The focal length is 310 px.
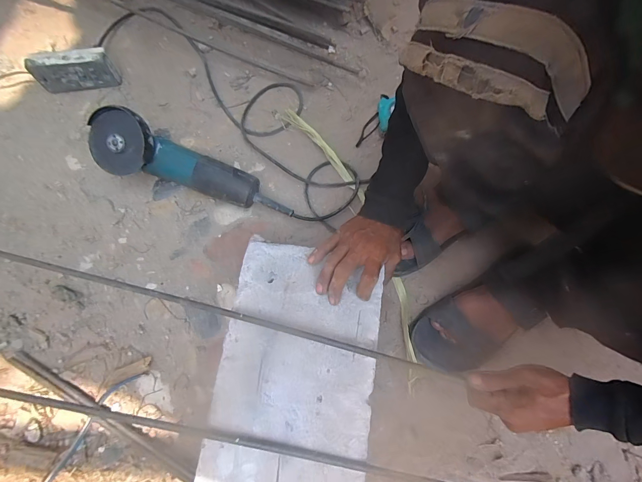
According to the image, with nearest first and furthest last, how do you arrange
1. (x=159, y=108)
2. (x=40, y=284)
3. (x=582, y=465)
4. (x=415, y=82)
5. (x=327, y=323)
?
(x=415, y=82)
(x=327, y=323)
(x=582, y=465)
(x=40, y=284)
(x=159, y=108)

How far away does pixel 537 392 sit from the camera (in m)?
0.34

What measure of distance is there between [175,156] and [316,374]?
40.0 cm

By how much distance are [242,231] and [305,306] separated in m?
0.21

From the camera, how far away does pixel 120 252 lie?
530 mm

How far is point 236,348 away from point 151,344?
7.41 inches

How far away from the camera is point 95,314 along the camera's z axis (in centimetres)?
50.6

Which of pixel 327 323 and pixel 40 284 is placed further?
pixel 40 284

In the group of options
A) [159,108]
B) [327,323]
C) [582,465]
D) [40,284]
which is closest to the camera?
[327,323]

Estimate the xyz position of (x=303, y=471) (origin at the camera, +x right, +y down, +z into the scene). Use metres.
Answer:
(-0.021, 0.271, 0.364)

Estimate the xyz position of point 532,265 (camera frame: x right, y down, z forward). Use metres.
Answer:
(0.270, 0.032, 0.396)

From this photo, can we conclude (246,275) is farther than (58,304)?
No

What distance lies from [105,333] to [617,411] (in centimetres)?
66.4

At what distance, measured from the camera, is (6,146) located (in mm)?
584

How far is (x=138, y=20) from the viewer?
25.61 inches

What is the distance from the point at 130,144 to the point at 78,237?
193 mm

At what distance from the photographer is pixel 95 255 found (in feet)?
1.74

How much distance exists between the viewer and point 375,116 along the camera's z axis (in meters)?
0.61

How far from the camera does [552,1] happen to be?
15.1 centimetres

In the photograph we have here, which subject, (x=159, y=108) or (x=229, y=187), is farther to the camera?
(x=159, y=108)

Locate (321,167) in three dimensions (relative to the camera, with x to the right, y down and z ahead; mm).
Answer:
(1, -138, 580)

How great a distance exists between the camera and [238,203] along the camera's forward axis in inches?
20.66

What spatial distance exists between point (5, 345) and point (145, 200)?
30.3 cm
